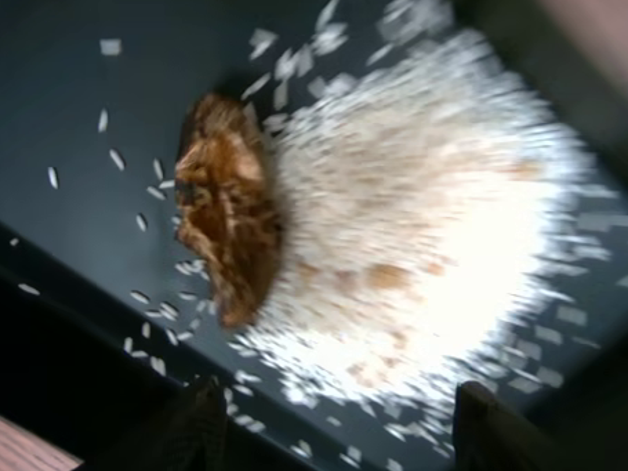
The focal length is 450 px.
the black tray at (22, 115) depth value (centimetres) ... 15
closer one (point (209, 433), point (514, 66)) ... point (209, 433)
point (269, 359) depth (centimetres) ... 18
